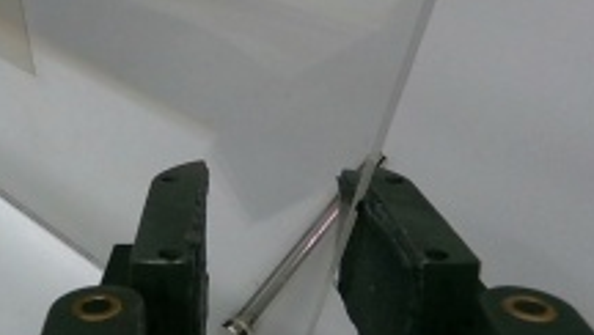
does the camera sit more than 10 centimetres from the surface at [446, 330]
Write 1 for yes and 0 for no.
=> 0
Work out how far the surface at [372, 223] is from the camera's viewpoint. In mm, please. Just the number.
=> 89
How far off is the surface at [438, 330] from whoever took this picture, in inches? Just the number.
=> 3.0
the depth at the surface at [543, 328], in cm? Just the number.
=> 6.9
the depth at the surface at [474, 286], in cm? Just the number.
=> 7.6
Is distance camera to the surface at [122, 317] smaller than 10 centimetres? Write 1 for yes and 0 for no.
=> 1
